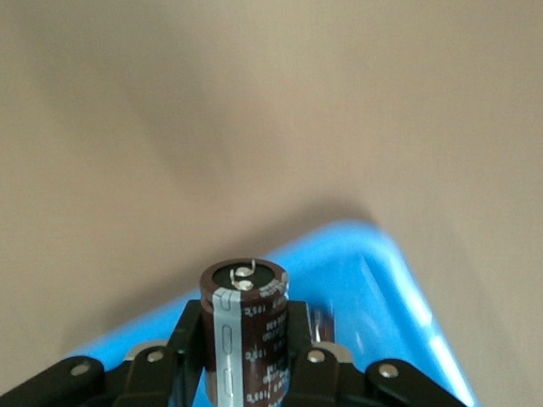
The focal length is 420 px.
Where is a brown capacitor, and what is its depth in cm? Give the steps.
Position in the image: (244, 333)
Edges: (205, 338), (286, 338)
Span in the image = 286 - 205 = 81 px
Real span ~ 2.7 cm
Distance = focal length * real span / span in the image = 420 * 2.7 / 81 = 14.0 cm
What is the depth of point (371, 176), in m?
0.285
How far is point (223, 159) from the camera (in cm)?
29.1
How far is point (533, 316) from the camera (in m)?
0.288
